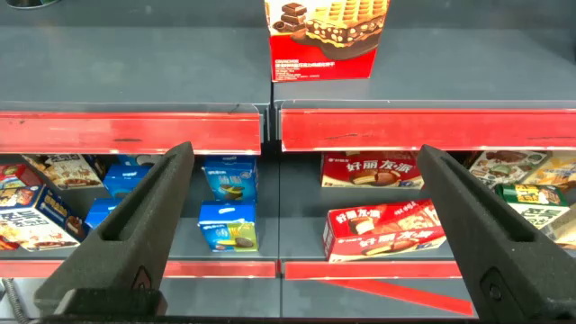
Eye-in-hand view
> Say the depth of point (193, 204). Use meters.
About 0.663 m.
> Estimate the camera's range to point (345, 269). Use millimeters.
I'd say 589 mm.
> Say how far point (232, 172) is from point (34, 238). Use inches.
Somewhere around 15.7 in.
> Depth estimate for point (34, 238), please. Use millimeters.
558 mm.
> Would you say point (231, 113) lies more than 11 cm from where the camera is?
yes
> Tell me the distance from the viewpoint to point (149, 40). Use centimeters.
About 33.3 cm.
